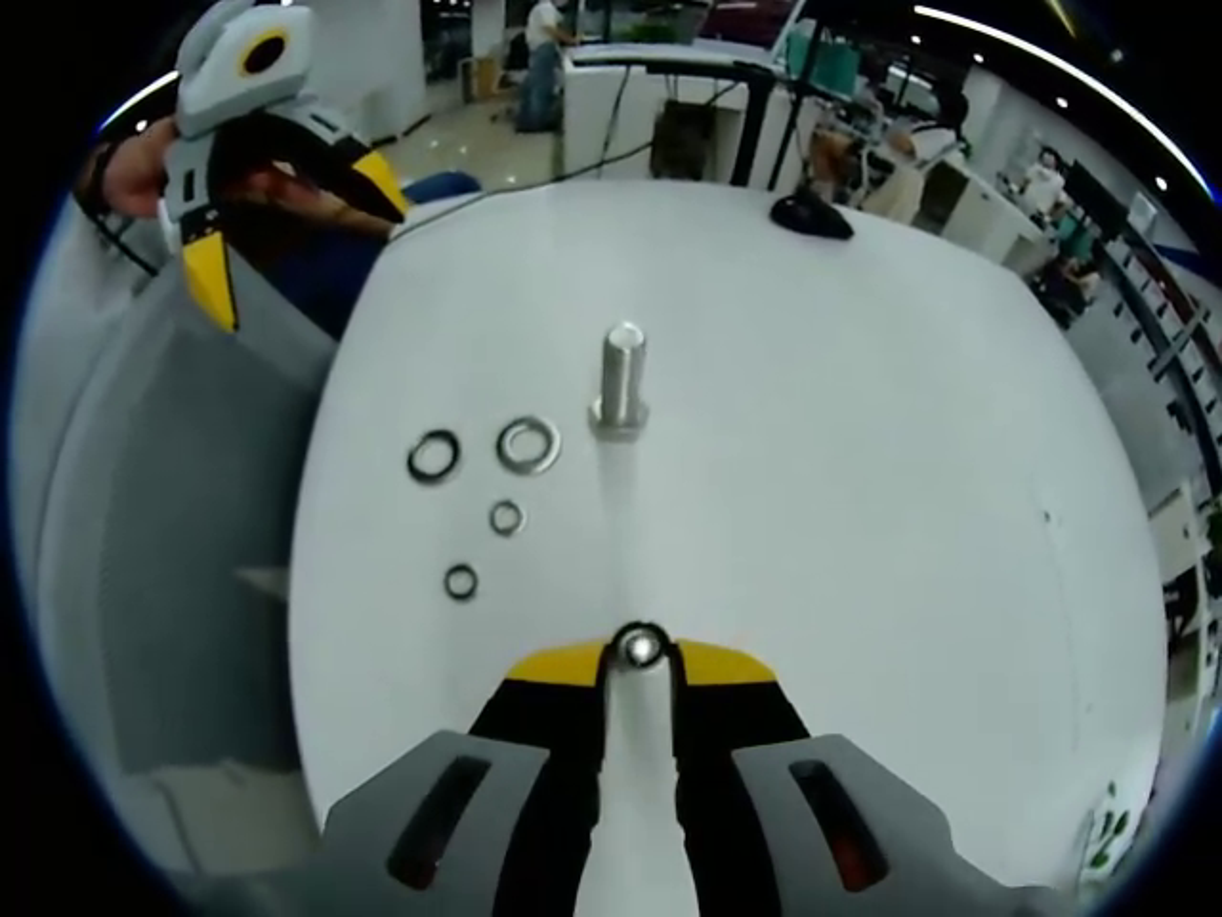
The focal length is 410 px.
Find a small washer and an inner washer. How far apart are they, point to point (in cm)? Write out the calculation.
Small washer: pixel (440, 438), depth ≈ 21.9 cm
Inner washer: pixel (516, 463), depth ≈ 21.4 cm
Offset across the image ≈ 5.1 cm
Depth offset = 21.9 − 21.4 = 0.5 cm
Distance = √(offset across the image² + depth offset²) = √(5.1² + 0.5²) = 5.1 cm
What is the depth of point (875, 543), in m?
0.201
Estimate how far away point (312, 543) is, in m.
0.183
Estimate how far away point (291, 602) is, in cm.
16.5
